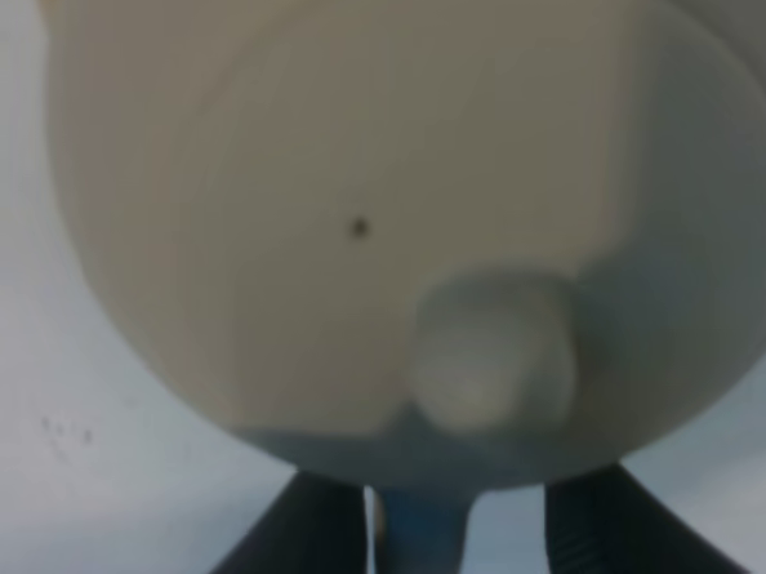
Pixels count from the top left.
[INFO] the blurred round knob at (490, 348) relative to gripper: 0.2 cm to the right, 4.1 cm up, 3.7 cm back
